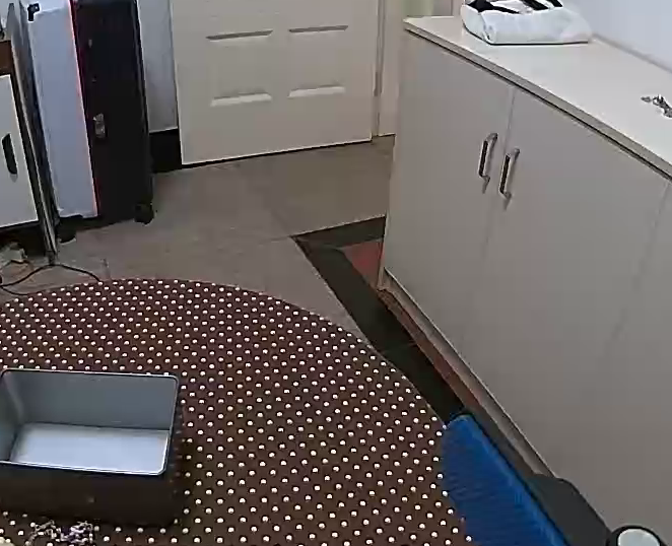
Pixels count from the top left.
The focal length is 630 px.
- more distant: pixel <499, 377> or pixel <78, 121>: pixel <78, 121>
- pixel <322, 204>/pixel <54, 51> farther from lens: pixel <322, 204>
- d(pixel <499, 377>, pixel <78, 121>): 1.32 m
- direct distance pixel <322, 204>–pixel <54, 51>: 1.04 m
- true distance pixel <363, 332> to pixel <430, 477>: 1.19 m
